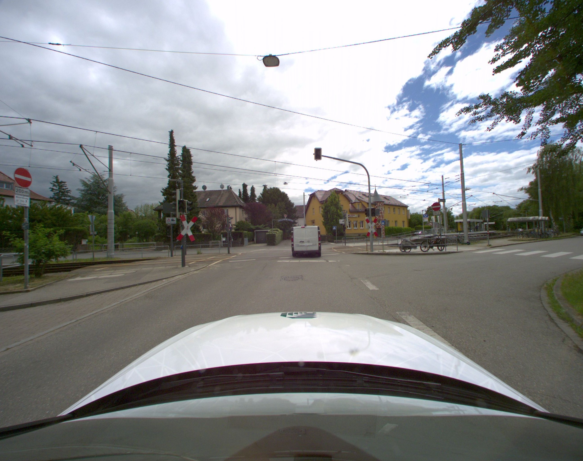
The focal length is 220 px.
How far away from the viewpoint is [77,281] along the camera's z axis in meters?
7.82

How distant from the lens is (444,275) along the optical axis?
7.22m

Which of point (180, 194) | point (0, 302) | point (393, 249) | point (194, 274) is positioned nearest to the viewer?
point (0, 302)

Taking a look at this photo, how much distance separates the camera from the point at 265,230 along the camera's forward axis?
129ft

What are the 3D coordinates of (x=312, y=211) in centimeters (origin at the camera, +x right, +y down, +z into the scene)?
(364, -372, 4714)

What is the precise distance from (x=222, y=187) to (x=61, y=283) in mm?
42231

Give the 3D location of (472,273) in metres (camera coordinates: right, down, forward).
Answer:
(6.05, 1.49, 7.46)

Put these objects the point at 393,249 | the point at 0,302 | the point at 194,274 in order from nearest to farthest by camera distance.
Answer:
the point at 0,302, the point at 194,274, the point at 393,249

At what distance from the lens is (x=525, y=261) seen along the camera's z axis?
1003cm

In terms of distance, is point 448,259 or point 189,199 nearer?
point 448,259

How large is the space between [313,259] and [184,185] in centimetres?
2499

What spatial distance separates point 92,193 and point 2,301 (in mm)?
50974

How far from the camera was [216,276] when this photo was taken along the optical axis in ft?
26.4

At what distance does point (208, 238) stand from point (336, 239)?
20.7 meters

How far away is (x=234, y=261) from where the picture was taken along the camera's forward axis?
12254 millimetres

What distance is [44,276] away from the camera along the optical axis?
7.93m

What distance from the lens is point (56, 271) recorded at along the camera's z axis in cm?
1000

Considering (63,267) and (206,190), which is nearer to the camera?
(63,267)

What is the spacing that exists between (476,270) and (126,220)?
51161 mm

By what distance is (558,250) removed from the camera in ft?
47.1

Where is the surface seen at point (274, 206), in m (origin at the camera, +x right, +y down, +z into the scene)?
(-4.56, -4.77, 47.36)

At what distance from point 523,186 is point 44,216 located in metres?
70.9

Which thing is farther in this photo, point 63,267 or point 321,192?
point 321,192
